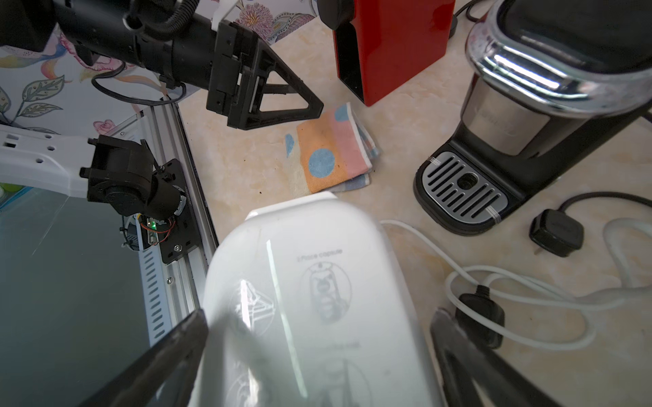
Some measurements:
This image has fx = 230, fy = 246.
To place the red coffee machine at (x=390, y=36) at the black plug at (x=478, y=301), would a person move it down or up in the picture?

down

depth check: moving the black plug to the black coffee machine at (x=560, y=57), does it go closer to the camera or farther from it?

closer

On screen, must the red coffee machine at (x=390, y=36) move down or up to reach the cloth at (x=331, y=150)?

down

To line up with the gripper, should the black coffee machine at (x=560, y=57) travel right or left across the picture?

left

Would moving right or moving left take the gripper away from the red coffee machine at (x=390, y=36)?

left

From the cloth at (x=331, y=150), is the gripper toward the left or right edge of the image?

left

What horizontal direction, left or right, takes the cloth at (x=331, y=150) to the black plug in this picture?

right

Compared with the black coffee machine at (x=560, y=57), is the cloth at (x=331, y=150) farther from the camera or closer to it?

farther

